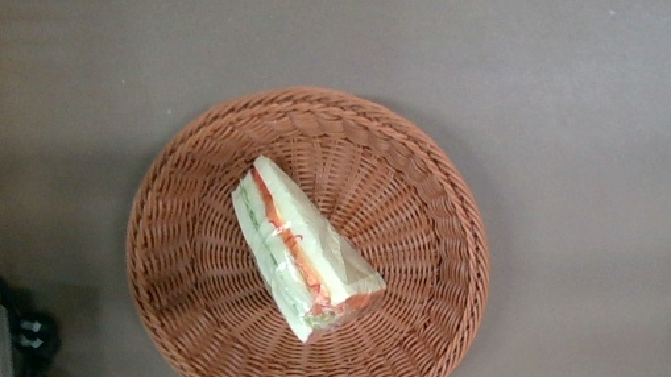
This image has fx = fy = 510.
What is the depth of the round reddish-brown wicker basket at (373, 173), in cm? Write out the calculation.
Actual span ≈ 28.9 cm
Edge pixels: (128, 259), (488, 259)
Span in the image = 488 - 128 = 360 px
Depth = focal length · actual span / span in the image = 510 · 28.9 / 360 = 40.9 cm
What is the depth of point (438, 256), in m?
0.454
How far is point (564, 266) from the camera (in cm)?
47.5
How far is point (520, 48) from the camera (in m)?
0.415
